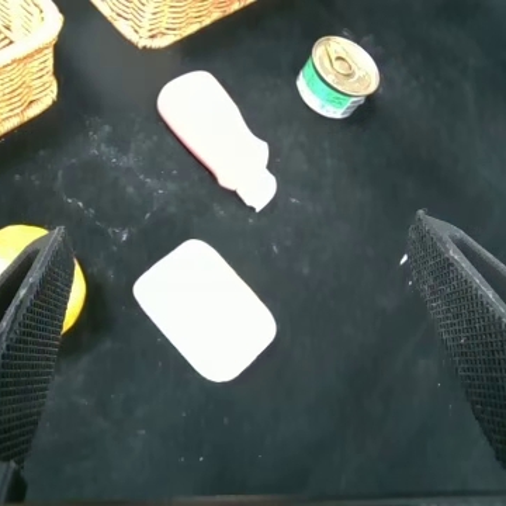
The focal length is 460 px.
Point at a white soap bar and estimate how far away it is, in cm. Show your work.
Position in the image: (198, 301)
Edge pixels: (161, 259), (251, 362)
Span in the image = √((251 − 161)² + (362 − 259)²) = 137 px
Real span ≈ 8.7 cm
Distance from the camera = focal length × real span ÷ span in the image = 460 × 8.7 ÷ 137 = 29.2 cm
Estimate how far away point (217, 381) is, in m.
0.288
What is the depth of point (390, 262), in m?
0.367
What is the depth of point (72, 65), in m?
0.355
